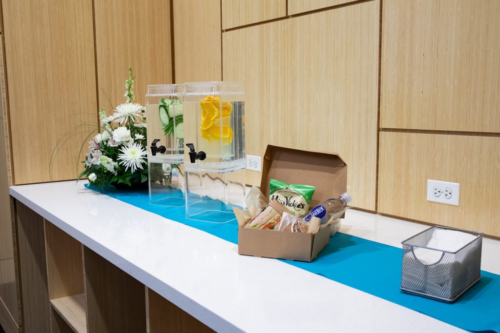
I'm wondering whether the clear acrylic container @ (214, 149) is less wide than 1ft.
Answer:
Yes
